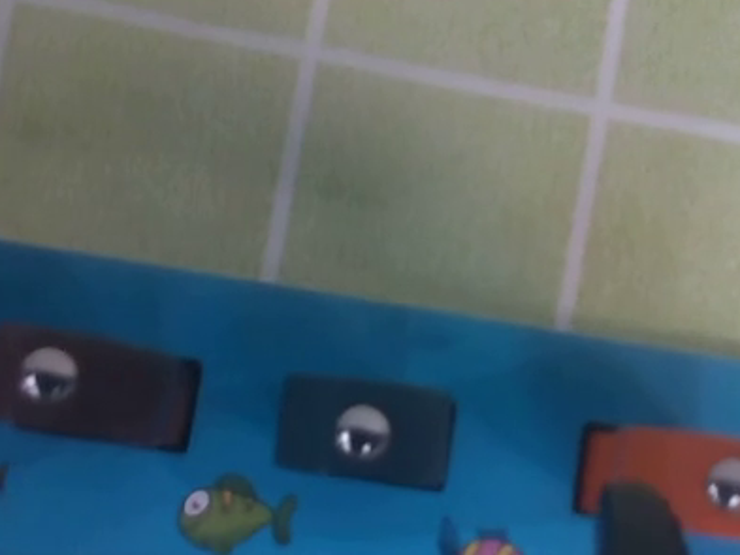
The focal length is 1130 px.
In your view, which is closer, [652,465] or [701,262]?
[652,465]

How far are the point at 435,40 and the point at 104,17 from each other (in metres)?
0.05

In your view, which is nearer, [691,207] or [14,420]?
[14,420]

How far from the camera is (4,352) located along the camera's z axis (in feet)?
0.46

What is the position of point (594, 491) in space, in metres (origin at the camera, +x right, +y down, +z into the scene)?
(0.034, 0.032, 0.169)

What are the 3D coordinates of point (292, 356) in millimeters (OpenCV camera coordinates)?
(-12, 12, 173)

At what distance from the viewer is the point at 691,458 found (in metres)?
0.14

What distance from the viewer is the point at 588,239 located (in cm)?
18.7

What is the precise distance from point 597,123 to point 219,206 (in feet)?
0.21

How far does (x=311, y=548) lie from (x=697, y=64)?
102 mm

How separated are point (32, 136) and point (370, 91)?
5.5 centimetres

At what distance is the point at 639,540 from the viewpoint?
95 millimetres

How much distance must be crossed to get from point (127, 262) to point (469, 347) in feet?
0.17

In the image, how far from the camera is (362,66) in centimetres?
19.2

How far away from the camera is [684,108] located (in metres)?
0.19

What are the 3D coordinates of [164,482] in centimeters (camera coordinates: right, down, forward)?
(-3.1, 3.1, 17.1)

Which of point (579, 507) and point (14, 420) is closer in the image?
point (14, 420)

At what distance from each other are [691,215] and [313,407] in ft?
0.26

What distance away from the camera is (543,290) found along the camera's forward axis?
0.609ft

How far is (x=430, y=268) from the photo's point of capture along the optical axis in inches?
7.34

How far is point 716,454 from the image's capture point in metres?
0.14
